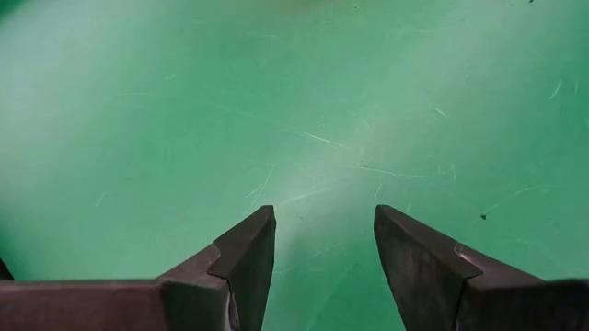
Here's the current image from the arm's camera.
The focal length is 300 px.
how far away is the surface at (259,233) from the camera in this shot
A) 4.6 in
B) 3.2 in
B

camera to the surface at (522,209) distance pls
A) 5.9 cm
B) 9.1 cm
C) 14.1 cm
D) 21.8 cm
C

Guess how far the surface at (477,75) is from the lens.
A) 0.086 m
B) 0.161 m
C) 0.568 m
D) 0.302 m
B

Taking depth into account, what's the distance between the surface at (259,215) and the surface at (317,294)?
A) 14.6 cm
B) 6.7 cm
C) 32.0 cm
B

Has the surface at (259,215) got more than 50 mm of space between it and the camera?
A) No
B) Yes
B

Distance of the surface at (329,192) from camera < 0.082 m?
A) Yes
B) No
B

